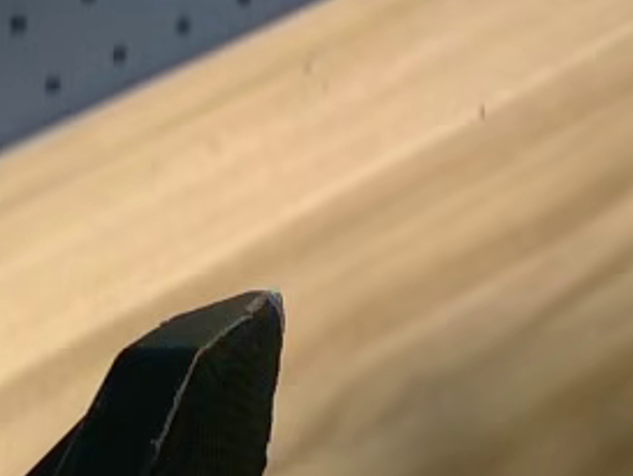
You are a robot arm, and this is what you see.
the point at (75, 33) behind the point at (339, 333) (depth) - 10 centimeters.
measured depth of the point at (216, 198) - 28 centimeters.
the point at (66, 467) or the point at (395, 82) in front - The point at (66, 467).
